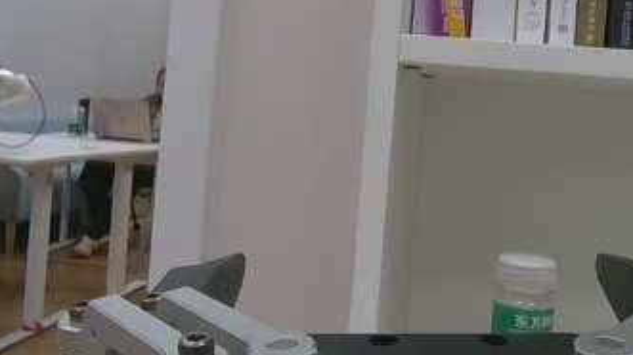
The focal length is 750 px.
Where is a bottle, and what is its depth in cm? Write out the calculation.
Location: (523, 310)
Edges: (499, 292), (554, 295)
Span in pixels = √((554 − 499)² + (295 − 292)²) = 55 px
True span ≈ 3.6 cm
Depth = focal length × true span / span in pixels = 750 × 3.6 / 55 = 49.1 cm
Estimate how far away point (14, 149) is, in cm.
299.9
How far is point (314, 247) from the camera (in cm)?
74.1
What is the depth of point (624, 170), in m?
0.69
